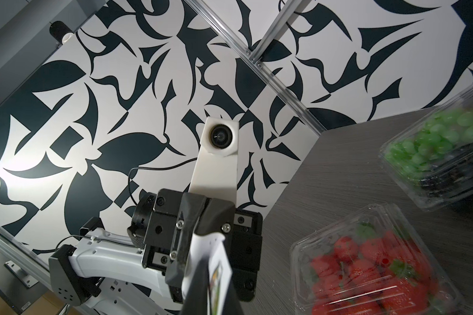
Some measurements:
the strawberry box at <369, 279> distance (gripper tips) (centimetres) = 31
